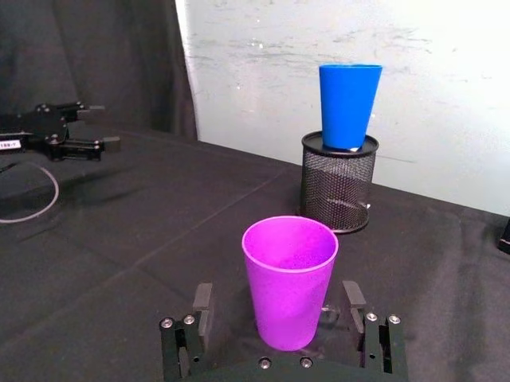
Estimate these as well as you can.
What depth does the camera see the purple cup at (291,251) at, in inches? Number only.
9.7

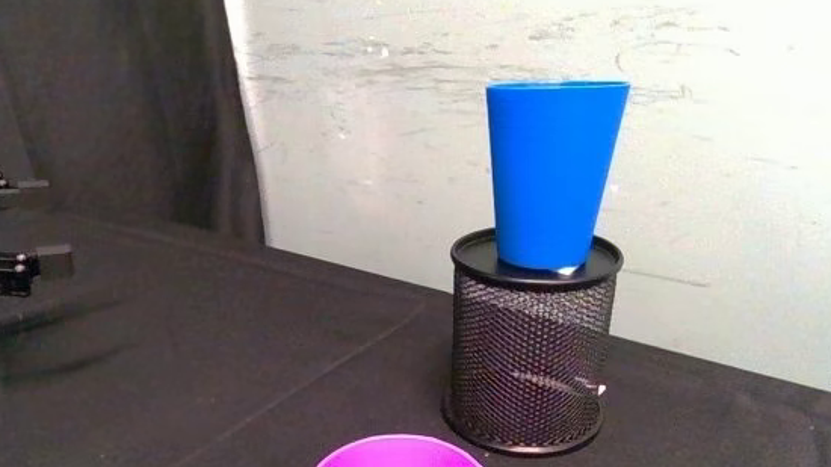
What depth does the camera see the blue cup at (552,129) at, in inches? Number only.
9.9

